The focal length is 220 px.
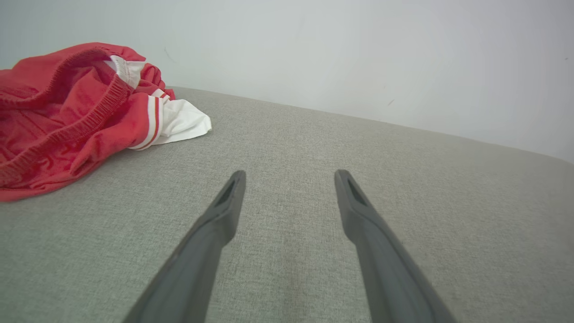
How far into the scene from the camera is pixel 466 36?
476 millimetres

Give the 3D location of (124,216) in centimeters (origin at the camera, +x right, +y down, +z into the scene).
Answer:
(-14.1, 3.9, 18.3)

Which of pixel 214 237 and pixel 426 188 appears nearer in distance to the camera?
pixel 214 237

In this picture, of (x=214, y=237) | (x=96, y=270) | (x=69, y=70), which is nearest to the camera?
(x=214, y=237)

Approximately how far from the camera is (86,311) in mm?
133

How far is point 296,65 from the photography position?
54.1 centimetres

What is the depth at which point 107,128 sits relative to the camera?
20.9 centimetres

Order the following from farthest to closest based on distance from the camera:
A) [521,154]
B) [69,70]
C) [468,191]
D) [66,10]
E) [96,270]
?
[66,10] → [521,154] → [468,191] → [69,70] → [96,270]

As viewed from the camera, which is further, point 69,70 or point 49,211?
point 69,70

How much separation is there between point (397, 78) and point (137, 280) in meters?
0.634

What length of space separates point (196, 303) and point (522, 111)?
0.855 metres

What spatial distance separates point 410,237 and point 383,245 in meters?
0.166

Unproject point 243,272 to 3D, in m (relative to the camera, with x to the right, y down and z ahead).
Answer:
(-0.033, 0.077, 0.164)

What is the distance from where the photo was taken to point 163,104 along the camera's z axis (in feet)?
0.837

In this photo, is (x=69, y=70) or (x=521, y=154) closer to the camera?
(x=69, y=70)

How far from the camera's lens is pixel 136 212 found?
188 mm

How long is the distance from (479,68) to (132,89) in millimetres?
723

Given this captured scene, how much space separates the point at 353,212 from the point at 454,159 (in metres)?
0.355

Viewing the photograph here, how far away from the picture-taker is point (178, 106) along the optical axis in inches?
11.28

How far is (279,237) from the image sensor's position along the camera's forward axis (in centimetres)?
18.7

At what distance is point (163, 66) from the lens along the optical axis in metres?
0.560

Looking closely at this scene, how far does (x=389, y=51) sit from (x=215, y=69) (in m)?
0.434

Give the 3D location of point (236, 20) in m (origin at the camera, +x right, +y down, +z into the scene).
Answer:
(-0.118, -0.348, 0.493)
